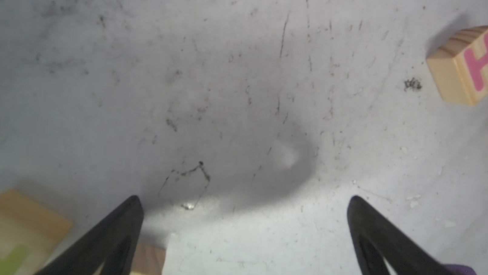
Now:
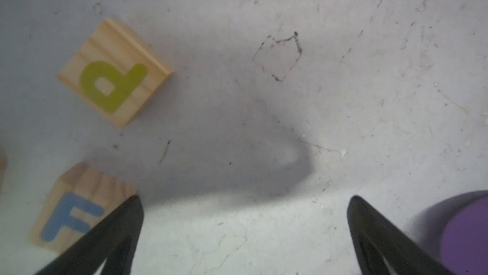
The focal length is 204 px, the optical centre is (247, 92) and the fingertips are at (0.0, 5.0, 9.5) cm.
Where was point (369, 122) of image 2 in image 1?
[291, 229]
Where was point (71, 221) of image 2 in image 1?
out of view
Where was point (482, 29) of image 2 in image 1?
[393, 124]
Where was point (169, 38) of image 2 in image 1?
[64, 191]
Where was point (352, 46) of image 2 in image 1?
[262, 164]
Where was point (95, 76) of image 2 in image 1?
out of view
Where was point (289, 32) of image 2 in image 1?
[193, 163]
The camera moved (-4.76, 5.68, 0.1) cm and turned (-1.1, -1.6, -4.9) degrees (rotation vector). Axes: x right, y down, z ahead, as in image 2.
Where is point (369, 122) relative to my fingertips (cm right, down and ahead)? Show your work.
Match in image 1: (291, 229)
Lens distortion: small
Corrected for the turn = (291, 229) rotated by (1.1, 1.6, 4.9) degrees = (285, 228)
Shift in y = 228 - 122 = 106 px
Pixels from centre = 228 - 92 = 136 px
Depth = (focal length * move down - pixels from centre * move ahead) / shift = (204 * 5.68 - 136 * 0.1) / 106 = (1158.72 - 13.6) / 106 = 1145.12 / 106 = 10.8 cm
Right of the camera = (x - centre x) * depth / focal length = (369 - 247) * 10.8 / 204 = 6.5 cm
Down from the camera = (y - centre y) * depth / focal length = (122 - 92) * 10.8 / 204 = 1.6 cm
Offset = (right, down, depth) - fingertips = (6.5, 1.6, 10.8) - (0.0, 5.0, 9.5) = (6.5, -3.4, 1.3) cm
Between the fingers? no
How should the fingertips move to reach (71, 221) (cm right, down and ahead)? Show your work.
Match in image 1: out of view, so can't triangulate
Estimated depth ≈ 9.1 cm
Right of the camera ≈ -7.8 cm
Down from the camera ≈ 5.4 cm
Offset = (right, down, depth) - fingertips = (-7.8, 5.4, 9.1) - (0.0, 5.0, 9.5) = (-7.8, 0.4, -0.4) cm
Between the fingers? no
